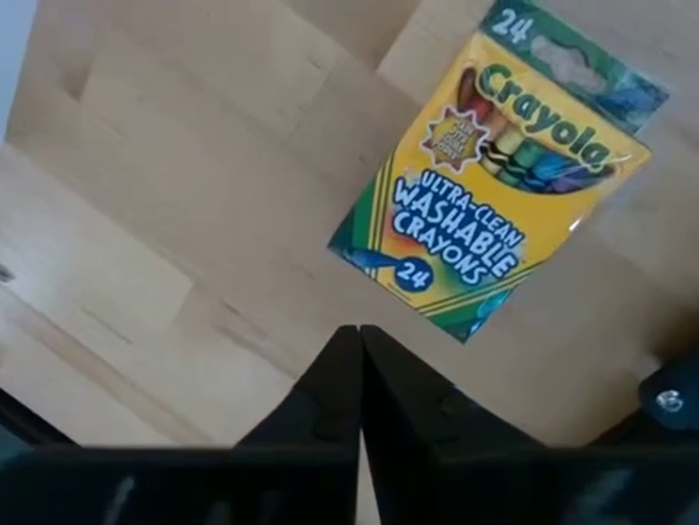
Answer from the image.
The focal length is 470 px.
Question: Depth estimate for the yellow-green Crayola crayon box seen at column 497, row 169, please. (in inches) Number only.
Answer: 6.6

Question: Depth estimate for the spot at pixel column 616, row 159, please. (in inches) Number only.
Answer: 6.3

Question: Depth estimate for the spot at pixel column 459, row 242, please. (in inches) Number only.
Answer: 7.1

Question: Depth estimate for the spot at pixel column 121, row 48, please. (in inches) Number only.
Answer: 8.4

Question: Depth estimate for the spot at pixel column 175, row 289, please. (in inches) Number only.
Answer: 10.4

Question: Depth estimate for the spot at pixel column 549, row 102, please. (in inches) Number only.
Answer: 6.2

